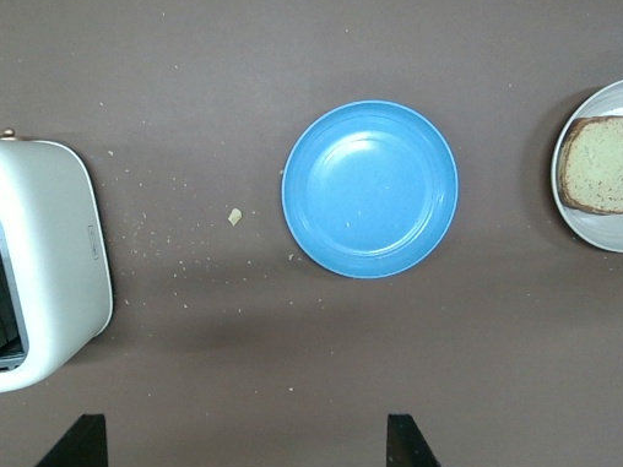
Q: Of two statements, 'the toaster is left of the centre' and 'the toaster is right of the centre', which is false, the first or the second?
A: the second
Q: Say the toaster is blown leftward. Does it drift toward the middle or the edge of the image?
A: the edge
